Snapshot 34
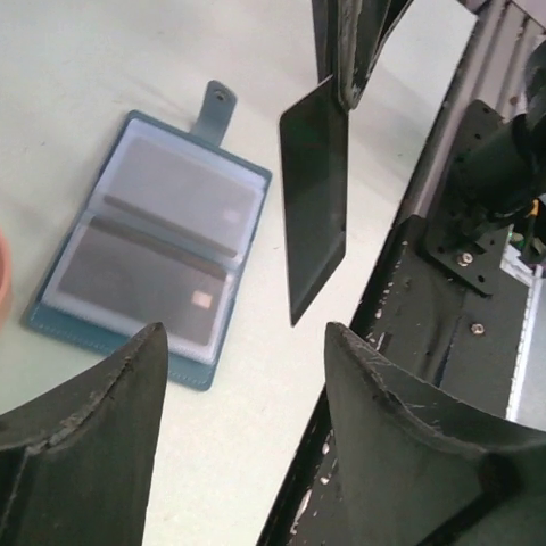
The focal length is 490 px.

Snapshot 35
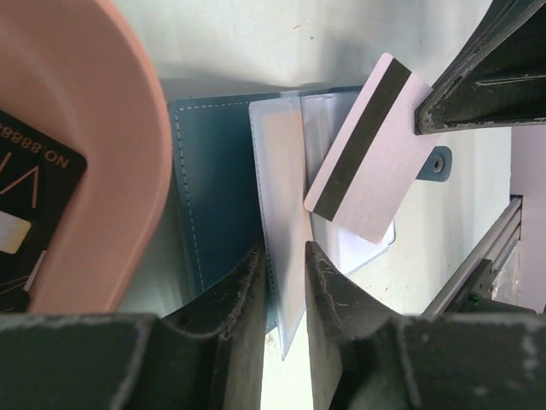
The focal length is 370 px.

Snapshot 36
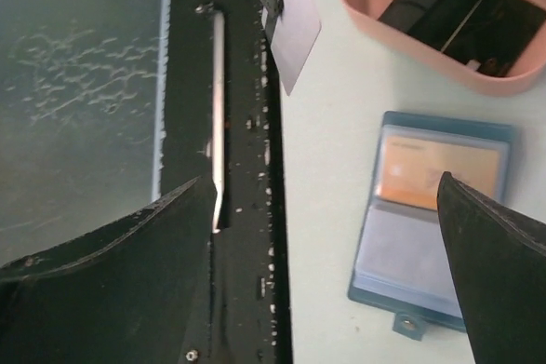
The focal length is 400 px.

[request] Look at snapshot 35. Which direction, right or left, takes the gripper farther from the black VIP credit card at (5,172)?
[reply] Right
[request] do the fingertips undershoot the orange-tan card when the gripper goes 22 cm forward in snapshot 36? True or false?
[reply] False
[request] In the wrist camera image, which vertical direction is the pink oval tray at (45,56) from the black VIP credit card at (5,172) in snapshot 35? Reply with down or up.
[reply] Up
